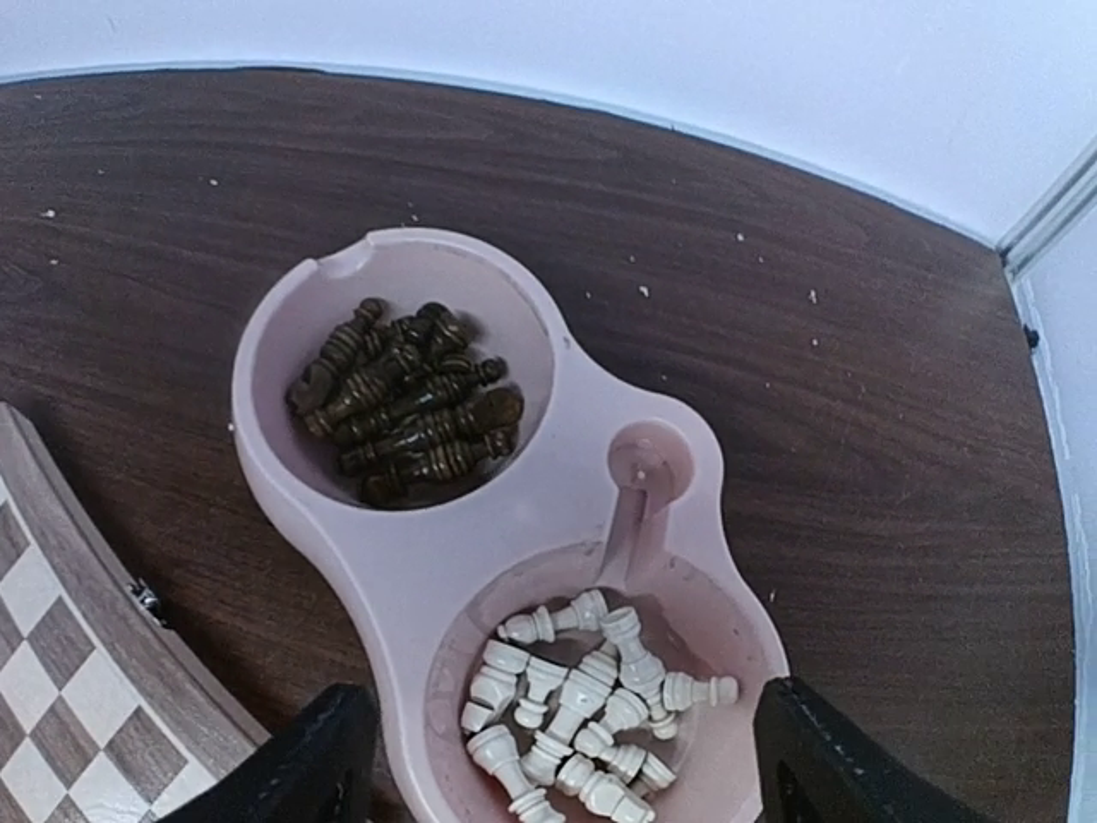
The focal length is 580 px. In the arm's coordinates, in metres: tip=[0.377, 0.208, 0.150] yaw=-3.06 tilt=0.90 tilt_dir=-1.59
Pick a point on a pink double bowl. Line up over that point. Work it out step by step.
Pink double bowl: at (604, 501)
Going straight down, the gripper lands at: (524, 702)
Offset right in the image: about 0.026 m
Offset up in the image: about 0.070 m
Image right, in the arm's axes = (cos(yaw), sin(yaw)) = (cos(-3.06), sin(-3.06)) = (-0.997, -0.082)
Image up, in the arm's axes = (-sin(yaw), cos(yaw)) = (0.082, -0.997)
Move = offset right * image right + offset up * image up = 0.026 * (-0.997, -0.082) + 0.070 * (0.082, -0.997) = (-0.020, -0.072) m
Goal = tip + move = (0.377, 0.208) + (-0.020, -0.072) = (0.357, 0.136) m
Distance to move = sqrt((-0.020)^2 + (-0.072)^2) = 0.075 m
Lined up before moving (within 0.02 m)? 0.075 >= 0.02, so no
